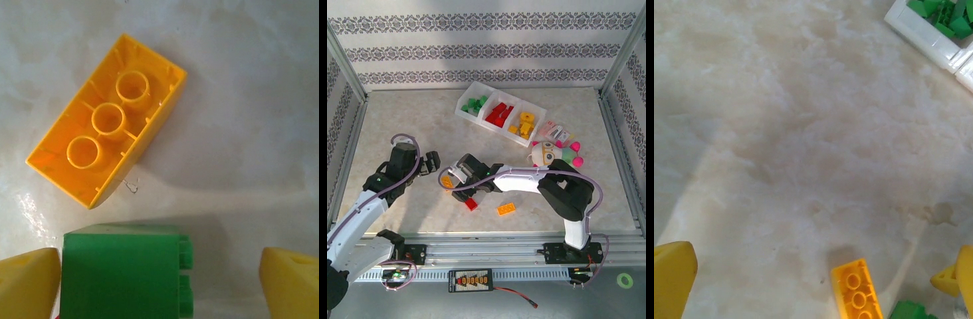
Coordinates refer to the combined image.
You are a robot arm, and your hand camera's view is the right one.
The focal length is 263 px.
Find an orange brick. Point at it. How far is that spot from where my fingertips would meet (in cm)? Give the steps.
Where the fingertips would meet: at (826, 257), depth ≈ 9.4 cm
Orange brick: at (858, 292), depth ≈ 22.8 cm
Forward = object depth - fingertip depth = 22.8 - 9.4 = 13.4 cm
Right of the fingertips ≈ 3.0 cm
Down from the fingertips ≈ 8.1 cm
Straight-line distance = √(forward² + right² + down²) = √(13.4² + 3.0² + 8.1²) = 15.9 cm
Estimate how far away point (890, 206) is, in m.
0.288
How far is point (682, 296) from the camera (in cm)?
8.7
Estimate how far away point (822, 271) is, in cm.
24.7
